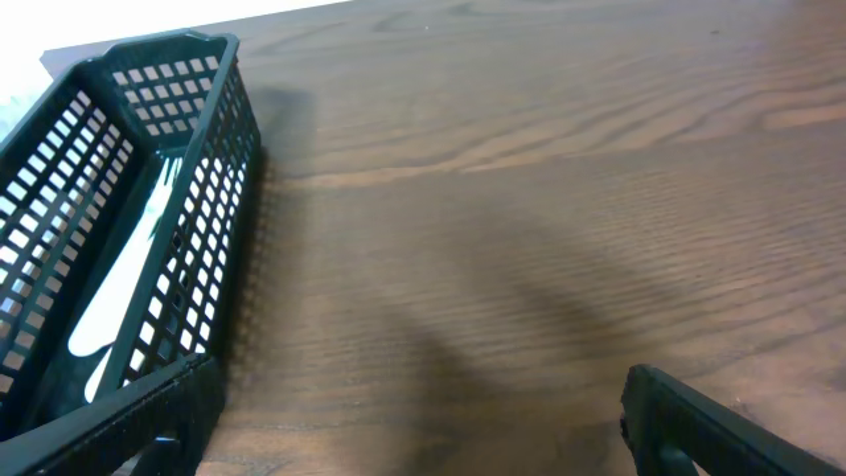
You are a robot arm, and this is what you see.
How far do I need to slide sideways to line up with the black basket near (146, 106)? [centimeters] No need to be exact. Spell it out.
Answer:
Left twenty-two centimetres.
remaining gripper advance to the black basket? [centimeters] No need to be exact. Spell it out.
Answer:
Twenty-eight centimetres.
